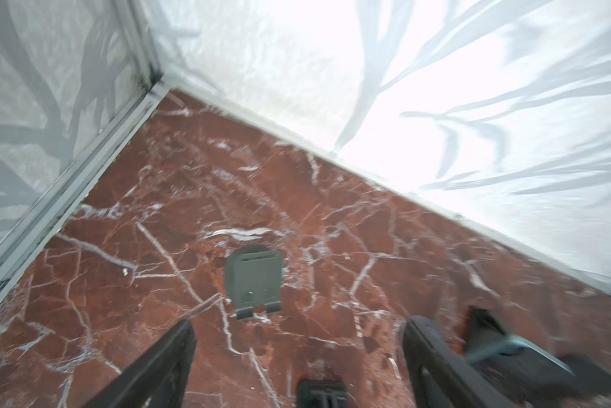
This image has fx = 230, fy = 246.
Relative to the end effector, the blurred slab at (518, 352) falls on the right.
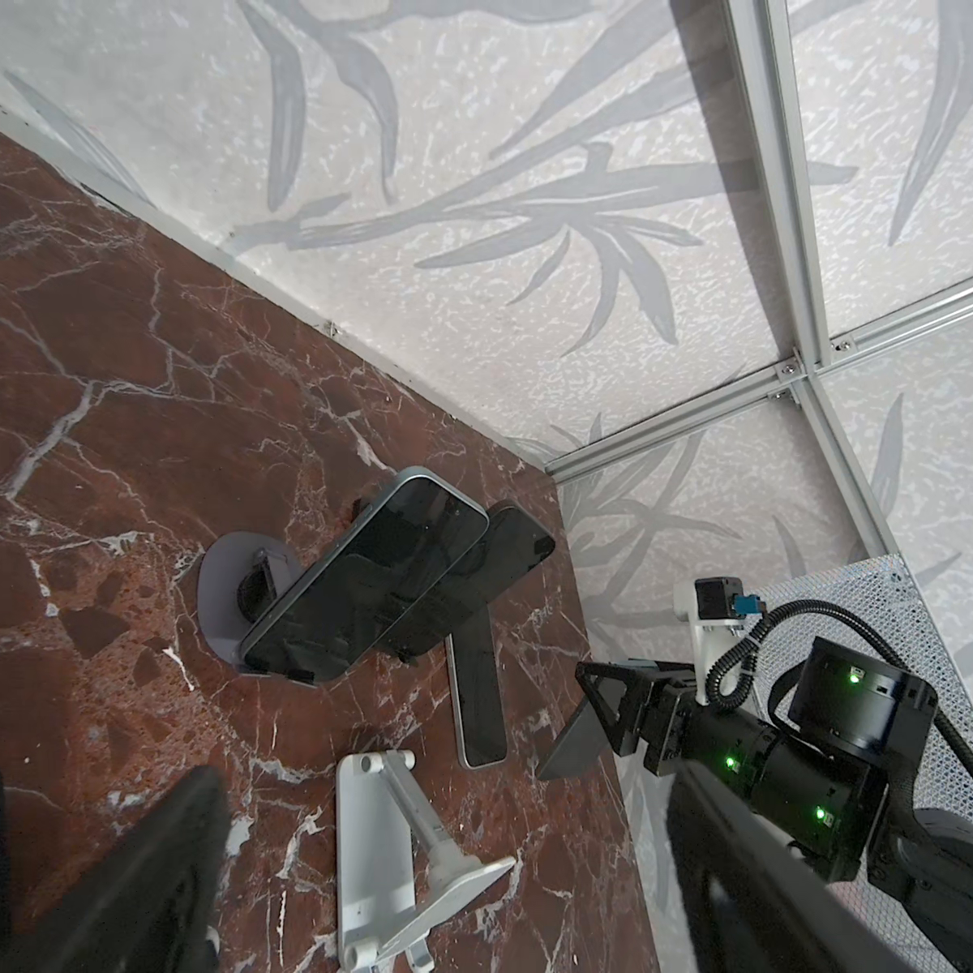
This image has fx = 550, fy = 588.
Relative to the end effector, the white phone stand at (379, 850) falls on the left.
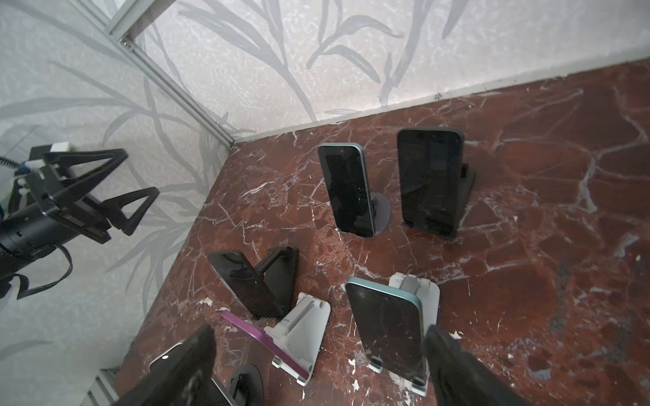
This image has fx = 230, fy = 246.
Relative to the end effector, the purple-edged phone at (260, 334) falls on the left.
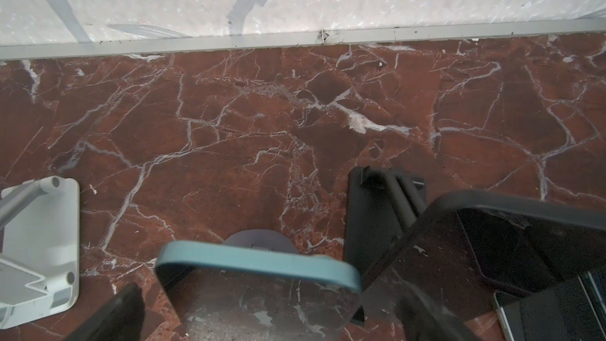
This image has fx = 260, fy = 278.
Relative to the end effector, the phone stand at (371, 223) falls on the right.
